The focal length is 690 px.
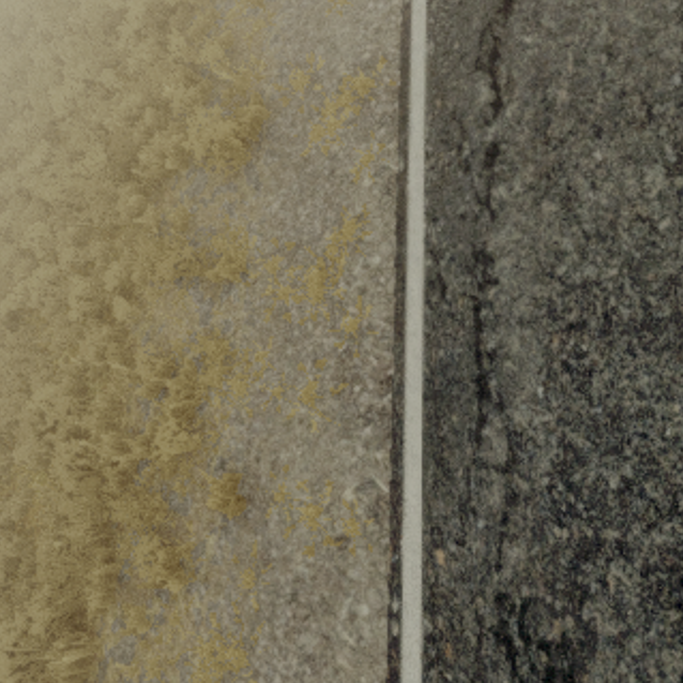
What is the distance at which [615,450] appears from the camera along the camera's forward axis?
198 inches

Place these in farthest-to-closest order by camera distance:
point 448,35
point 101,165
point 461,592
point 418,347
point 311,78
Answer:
point 101,165 → point 311,78 → point 448,35 → point 418,347 → point 461,592

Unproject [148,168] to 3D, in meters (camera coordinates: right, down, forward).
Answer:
(-2.56, -2.32, 8.66)

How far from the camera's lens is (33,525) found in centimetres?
862

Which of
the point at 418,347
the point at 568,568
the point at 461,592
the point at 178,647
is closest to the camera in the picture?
the point at 568,568

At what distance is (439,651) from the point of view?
5474mm

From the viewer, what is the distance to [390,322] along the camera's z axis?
6.31m

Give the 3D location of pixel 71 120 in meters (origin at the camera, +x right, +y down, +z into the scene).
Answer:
(-4.09, -3.35, 9.69)

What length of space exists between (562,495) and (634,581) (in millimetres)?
639

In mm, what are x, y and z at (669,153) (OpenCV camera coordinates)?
(2425, -1432, 5118)

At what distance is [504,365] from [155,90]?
5924 millimetres

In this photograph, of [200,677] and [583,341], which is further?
[200,677]

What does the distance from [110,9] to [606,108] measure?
799 cm

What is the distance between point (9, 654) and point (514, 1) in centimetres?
830

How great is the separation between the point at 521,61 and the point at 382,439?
356 cm

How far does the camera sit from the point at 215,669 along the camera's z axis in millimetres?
6618

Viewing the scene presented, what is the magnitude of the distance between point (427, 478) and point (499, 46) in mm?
3860

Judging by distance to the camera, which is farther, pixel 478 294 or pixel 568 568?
pixel 478 294

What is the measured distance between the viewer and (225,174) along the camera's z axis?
24.5 ft

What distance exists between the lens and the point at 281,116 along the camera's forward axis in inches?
299

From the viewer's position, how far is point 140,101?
9.03 metres

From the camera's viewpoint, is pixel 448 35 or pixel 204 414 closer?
pixel 448 35

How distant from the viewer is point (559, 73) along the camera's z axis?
5.70m
